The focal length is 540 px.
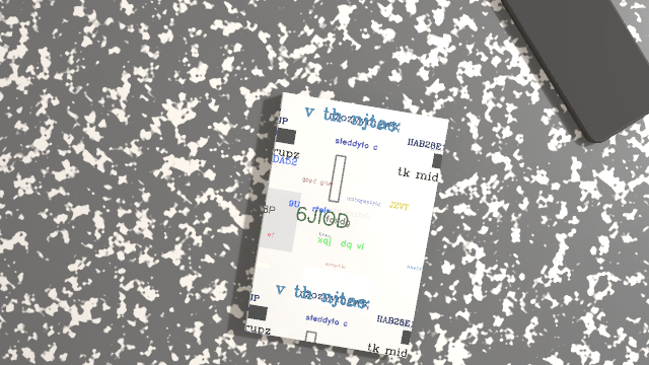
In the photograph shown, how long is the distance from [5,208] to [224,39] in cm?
22.0

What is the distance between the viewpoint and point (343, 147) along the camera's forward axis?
40.7 cm

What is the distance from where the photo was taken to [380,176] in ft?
1.339

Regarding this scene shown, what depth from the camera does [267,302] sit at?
0.414 meters

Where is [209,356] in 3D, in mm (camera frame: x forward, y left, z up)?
(430, 92, -139)

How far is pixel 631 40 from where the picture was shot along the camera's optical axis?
1.329 feet

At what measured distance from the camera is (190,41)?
1.369 ft

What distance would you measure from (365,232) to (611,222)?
194 mm

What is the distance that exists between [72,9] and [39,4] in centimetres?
2.6

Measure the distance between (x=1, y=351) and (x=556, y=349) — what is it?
44.4cm

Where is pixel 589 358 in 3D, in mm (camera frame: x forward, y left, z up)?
(427, -211, -140)

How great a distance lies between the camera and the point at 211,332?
0.429 meters

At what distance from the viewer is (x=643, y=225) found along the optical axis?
421mm

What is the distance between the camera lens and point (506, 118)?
41.7cm
